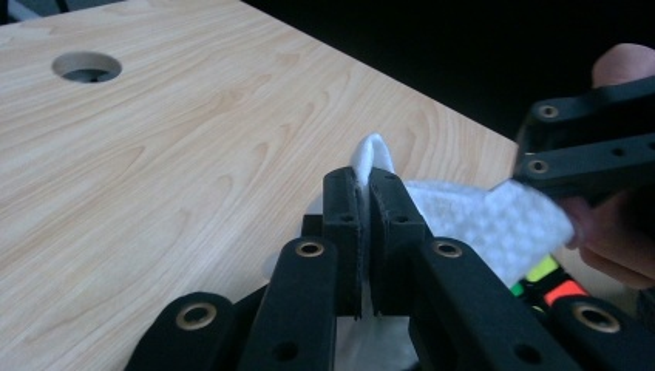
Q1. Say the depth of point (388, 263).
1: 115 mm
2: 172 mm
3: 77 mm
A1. 3

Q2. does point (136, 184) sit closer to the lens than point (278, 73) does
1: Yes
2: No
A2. 1

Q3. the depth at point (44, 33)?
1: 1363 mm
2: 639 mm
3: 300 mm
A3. 3

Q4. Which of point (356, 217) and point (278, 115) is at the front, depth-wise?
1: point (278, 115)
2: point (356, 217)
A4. 2

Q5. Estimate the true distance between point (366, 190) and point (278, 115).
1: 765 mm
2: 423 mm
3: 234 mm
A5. 3

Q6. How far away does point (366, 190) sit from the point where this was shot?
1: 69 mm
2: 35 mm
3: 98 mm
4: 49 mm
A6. 3

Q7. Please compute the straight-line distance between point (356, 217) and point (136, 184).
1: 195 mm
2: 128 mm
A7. 1

